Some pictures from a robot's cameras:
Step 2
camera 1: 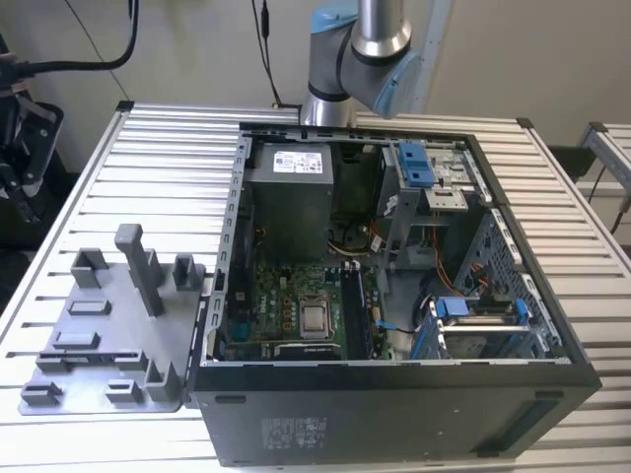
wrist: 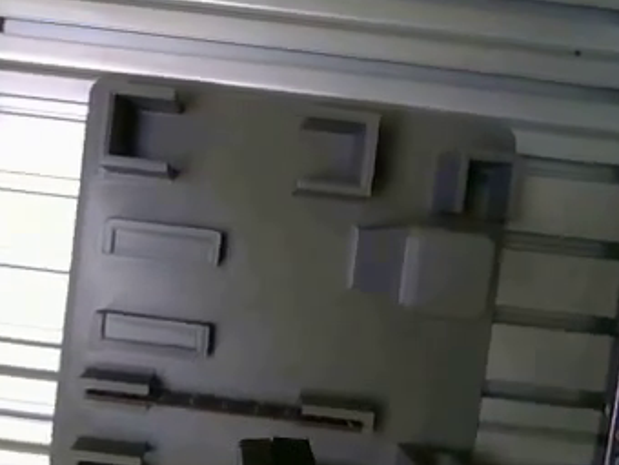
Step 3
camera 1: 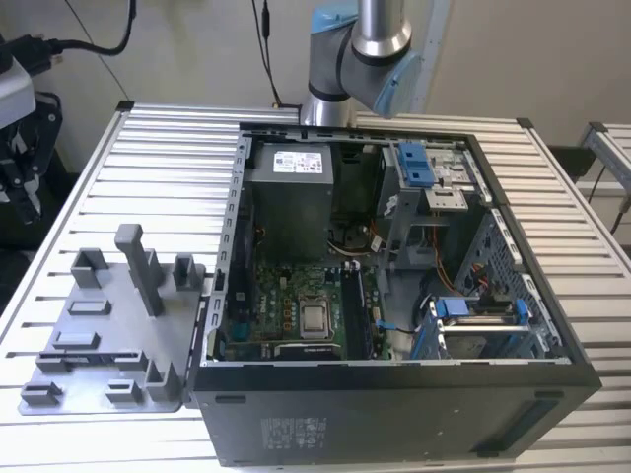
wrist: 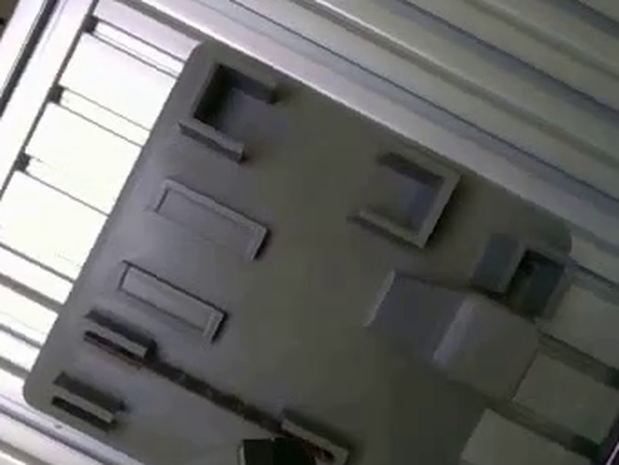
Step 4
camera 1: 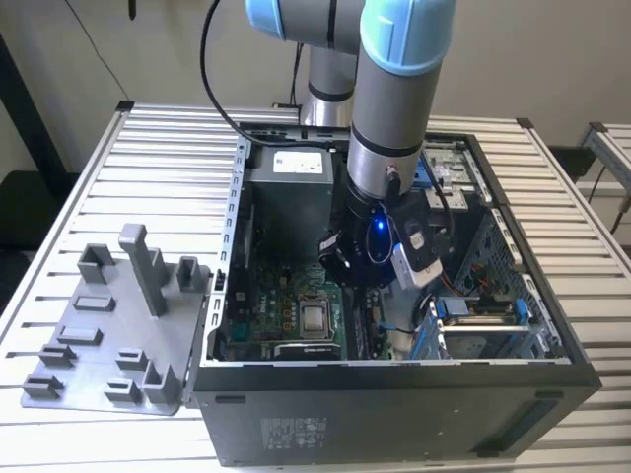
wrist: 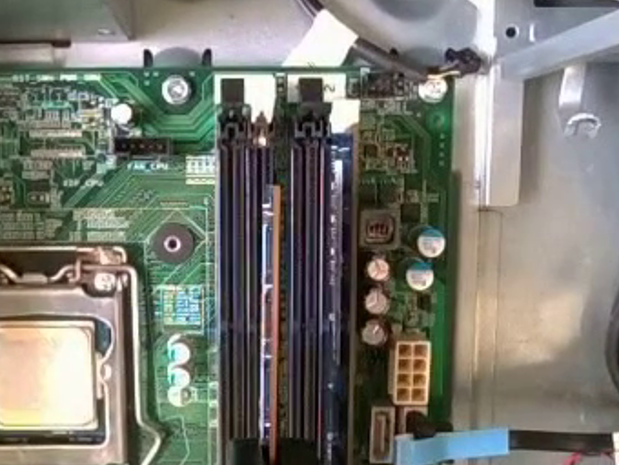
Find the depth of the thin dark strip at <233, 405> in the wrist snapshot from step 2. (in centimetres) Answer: It's about 36.0 centimetres away.
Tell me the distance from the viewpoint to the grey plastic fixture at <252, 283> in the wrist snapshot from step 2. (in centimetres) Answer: The depth is 36.3 centimetres.
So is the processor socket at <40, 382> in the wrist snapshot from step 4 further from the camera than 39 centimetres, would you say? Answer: no
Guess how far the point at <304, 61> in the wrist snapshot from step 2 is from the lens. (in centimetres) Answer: Approximately 37.4 centimetres.
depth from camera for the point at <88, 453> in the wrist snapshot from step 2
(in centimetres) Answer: Close to 33.3 centimetres.
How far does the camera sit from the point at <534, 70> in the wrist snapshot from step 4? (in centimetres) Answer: Looks like 19.7 centimetres.
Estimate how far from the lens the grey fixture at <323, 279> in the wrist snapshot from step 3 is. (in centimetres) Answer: Maybe 36.8 centimetres.
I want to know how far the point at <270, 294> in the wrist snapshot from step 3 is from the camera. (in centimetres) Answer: Roughly 36.4 centimetres from the viewpoint.
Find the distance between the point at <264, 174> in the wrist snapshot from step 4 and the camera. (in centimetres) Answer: 19.8 centimetres, roughly.
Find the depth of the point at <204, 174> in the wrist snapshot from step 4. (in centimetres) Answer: Estimated at 20.5 centimetres.
